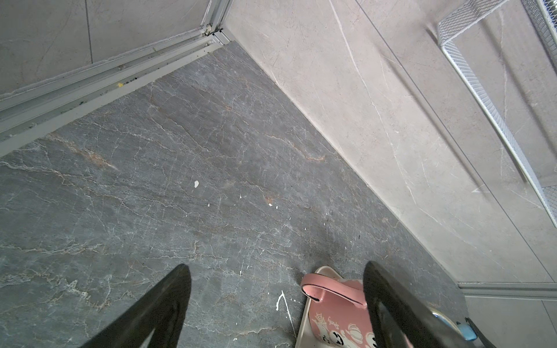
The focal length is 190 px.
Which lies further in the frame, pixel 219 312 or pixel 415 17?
pixel 415 17

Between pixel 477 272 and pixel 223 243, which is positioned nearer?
pixel 223 243

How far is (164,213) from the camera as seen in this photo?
0.247 metres

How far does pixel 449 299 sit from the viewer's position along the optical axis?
0.629 metres

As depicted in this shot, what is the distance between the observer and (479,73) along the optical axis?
370 mm

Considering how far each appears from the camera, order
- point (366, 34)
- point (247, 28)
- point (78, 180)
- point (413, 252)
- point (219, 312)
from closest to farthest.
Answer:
1. point (78, 180)
2. point (219, 312)
3. point (366, 34)
4. point (247, 28)
5. point (413, 252)

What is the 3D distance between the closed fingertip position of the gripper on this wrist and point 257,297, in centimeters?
22.3

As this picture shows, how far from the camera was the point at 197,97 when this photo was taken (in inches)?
13.53

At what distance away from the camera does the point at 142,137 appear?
0.266m

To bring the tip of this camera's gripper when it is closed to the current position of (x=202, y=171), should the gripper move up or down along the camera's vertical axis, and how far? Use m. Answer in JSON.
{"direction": "up", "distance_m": 0.042}

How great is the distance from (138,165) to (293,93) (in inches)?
15.85

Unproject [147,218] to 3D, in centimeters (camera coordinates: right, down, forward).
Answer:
(-15.8, 6.0, 23.5)

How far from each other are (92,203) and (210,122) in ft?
0.616

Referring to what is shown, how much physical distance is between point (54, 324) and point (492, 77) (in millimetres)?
690

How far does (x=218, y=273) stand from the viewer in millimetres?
258

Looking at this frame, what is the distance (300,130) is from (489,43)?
14.51 inches

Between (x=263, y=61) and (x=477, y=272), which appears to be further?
(x=477, y=272)

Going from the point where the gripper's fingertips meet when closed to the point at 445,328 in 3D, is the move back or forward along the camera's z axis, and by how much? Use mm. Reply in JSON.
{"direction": "back", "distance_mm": 41}

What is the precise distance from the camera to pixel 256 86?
45.1 centimetres

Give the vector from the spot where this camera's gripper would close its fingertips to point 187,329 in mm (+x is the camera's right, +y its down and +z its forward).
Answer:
(-101, 121, 124)

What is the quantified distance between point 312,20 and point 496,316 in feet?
3.435

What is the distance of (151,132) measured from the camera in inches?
10.81

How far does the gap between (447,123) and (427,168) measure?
0.125 m

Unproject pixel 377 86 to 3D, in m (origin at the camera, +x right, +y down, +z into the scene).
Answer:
(0.228, -0.168, 0.450)

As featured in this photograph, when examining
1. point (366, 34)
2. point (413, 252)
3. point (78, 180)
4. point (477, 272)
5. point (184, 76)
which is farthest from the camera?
point (477, 272)

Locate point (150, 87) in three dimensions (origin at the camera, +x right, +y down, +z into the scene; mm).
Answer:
(-196, -111, 299)

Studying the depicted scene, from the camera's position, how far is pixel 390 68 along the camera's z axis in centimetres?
42.0
